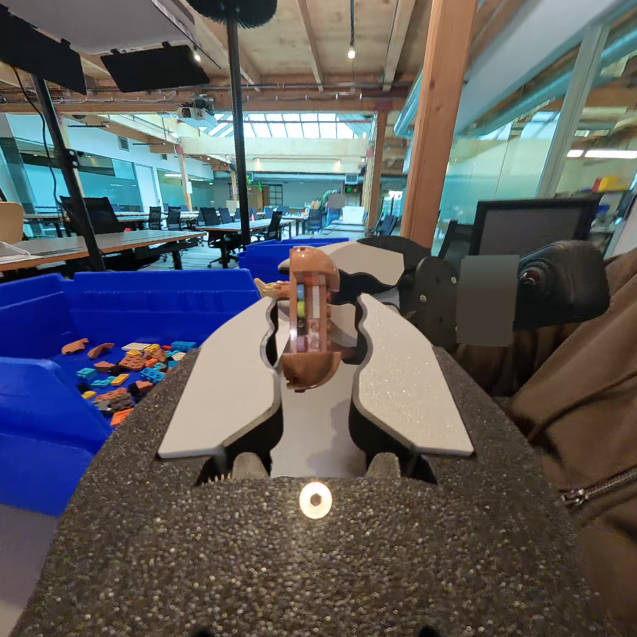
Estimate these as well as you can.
Q: I want to know how far the spot at pixel [441, 272] is from the camera.
A: I'd say 20.8 cm.
Q: does the camera sit more than 50 cm from the spot at pixel [121, 406]
(Y/N)
A: N
Q: What is the direct line distance between the blue bin @ [155, 300] and the spot at pixel [3, 289]?
A: The distance is about 15.9 cm.
